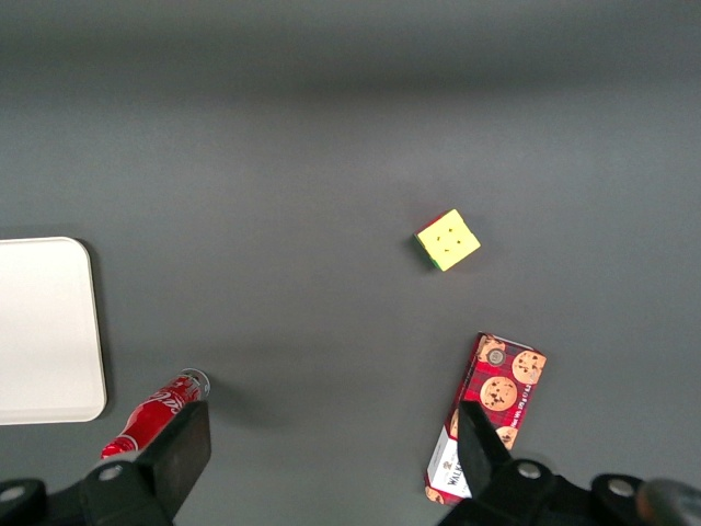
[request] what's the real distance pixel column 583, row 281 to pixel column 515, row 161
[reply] Taking depth into account, pixel column 583, row 281 and pixel column 515, row 161 are 19.0 cm apart.
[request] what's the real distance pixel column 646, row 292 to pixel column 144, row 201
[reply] Taking depth into account, pixel column 646, row 292 and pixel column 144, row 201 are 70.8 cm apart.
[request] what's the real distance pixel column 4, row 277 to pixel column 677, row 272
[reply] Taking depth into account, pixel column 4, row 277 and pixel column 677, row 272 are 94.4 cm apart.
